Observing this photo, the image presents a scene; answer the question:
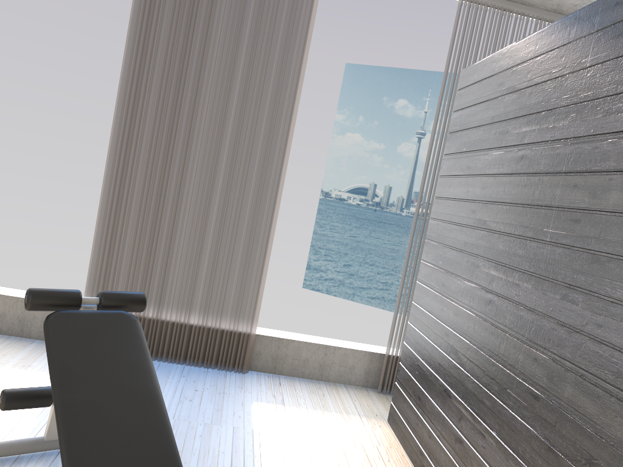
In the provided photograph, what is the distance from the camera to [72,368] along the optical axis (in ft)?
5.85

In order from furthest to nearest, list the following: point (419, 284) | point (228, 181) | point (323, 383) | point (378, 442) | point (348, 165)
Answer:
point (348, 165), point (323, 383), point (228, 181), point (419, 284), point (378, 442)

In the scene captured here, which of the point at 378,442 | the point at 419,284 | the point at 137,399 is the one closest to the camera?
the point at 137,399

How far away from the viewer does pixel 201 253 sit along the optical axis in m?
3.51

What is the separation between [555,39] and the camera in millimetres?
2155

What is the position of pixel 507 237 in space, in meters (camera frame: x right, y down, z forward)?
(0.82, 0.02, 2.25)

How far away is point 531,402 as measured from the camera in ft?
6.15

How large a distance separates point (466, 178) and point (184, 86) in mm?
1839

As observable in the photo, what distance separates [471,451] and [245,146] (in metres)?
2.21

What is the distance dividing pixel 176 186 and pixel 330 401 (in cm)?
169

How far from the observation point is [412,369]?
3.03 metres

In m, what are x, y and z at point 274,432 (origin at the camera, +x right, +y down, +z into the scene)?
(-0.19, 1.05, 2.86)

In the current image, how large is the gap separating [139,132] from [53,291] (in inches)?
65.6

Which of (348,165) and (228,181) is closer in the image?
(228,181)

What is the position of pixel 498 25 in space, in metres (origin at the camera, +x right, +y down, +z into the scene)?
(1.25, -1.39, 3.60)

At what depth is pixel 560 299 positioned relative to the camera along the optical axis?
5.97ft

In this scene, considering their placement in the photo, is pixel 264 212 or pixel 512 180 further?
pixel 264 212

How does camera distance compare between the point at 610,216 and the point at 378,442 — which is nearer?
the point at 610,216

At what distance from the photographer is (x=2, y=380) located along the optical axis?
2.84 meters

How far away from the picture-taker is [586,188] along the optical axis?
1786 millimetres

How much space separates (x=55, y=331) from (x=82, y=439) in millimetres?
425

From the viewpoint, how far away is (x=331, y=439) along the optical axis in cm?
290

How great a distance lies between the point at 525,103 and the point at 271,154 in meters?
1.69
